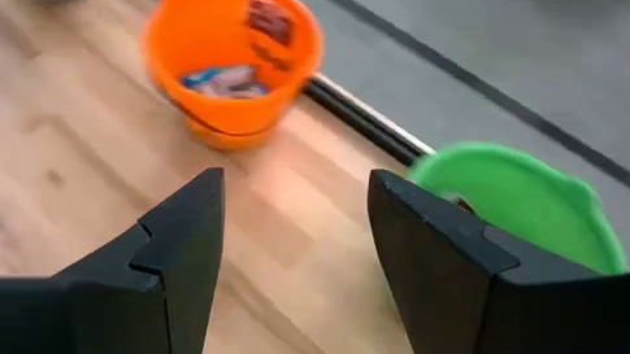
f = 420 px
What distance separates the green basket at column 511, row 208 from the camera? approximately 35.8 cm
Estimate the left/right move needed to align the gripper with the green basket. 19.6 cm to the right
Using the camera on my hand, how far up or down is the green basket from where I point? 13.9 cm down
